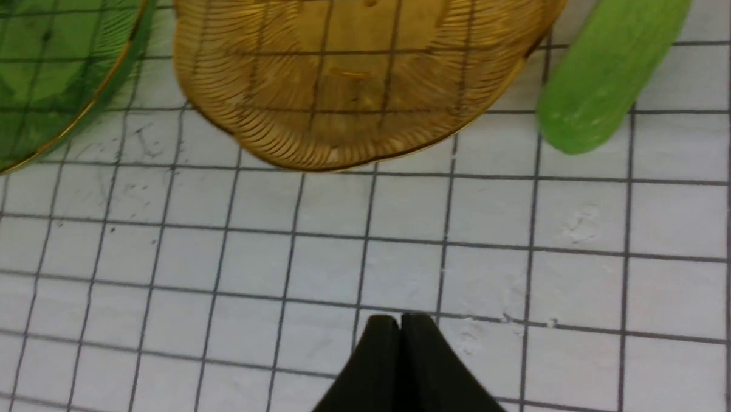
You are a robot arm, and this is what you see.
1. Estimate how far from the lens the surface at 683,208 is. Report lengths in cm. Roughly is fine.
Roughly 28 cm.
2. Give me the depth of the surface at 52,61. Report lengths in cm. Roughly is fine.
Maybe 44 cm.
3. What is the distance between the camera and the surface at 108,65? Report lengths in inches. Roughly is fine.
It's about 16 in away.
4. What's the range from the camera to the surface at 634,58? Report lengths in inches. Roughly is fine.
The depth is 11 in.
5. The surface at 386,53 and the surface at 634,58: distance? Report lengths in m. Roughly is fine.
It comes to 0.15 m.
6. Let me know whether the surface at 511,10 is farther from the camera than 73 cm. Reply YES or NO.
NO
